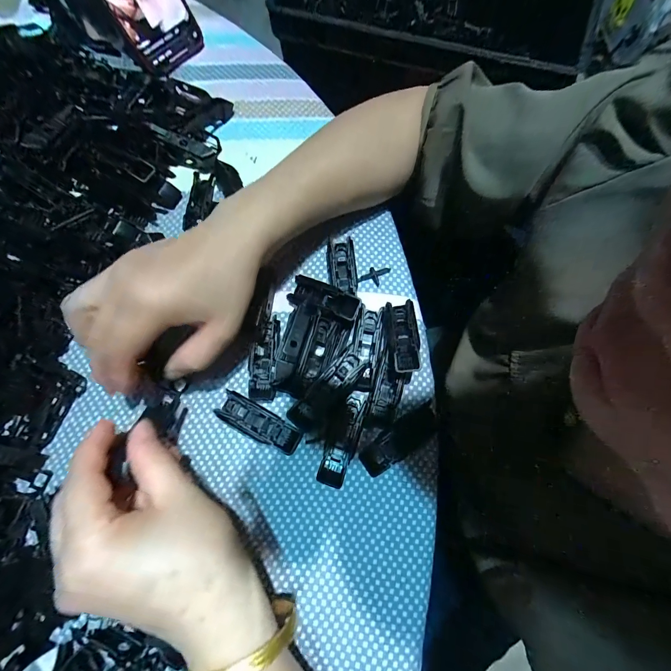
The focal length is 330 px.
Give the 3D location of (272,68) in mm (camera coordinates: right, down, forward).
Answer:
(-68, -291, 356)

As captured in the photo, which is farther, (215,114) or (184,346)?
(215,114)

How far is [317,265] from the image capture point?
0.29 metres

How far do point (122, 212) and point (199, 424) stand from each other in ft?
0.68

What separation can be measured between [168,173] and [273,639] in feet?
1.20

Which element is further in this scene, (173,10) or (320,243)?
(173,10)

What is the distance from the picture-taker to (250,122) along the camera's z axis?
0.34 metres

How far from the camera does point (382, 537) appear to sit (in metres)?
0.23

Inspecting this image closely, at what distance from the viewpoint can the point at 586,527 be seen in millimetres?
203

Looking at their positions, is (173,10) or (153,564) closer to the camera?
(153,564)

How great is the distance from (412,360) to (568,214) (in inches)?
5.21

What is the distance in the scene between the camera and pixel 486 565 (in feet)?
0.79

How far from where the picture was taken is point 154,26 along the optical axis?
0.33 metres

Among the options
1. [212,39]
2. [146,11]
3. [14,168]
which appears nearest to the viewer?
[14,168]

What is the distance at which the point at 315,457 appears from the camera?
0.24 m

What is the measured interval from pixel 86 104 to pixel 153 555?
1.276ft

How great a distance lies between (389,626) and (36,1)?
680 millimetres

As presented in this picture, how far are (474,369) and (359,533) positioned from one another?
0.17 metres

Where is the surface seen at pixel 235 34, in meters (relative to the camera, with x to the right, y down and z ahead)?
(-0.114, -0.345, 0.374)

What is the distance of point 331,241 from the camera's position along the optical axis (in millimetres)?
290

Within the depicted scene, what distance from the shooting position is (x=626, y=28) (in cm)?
115.0

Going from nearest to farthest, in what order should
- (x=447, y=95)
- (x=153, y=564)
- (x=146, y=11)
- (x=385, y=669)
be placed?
(x=153, y=564)
(x=385, y=669)
(x=447, y=95)
(x=146, y=11)

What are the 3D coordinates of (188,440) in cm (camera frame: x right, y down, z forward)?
(-11.1, 7.9, 24.7)
